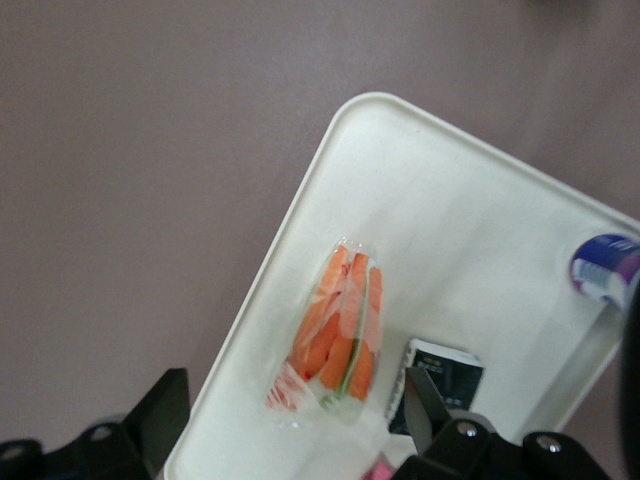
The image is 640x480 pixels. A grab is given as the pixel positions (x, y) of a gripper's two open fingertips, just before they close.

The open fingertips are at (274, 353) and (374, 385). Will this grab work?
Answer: Yes

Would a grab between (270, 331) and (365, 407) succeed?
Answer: Yes

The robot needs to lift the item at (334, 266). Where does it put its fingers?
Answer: [[269, 352], [373, 396]]

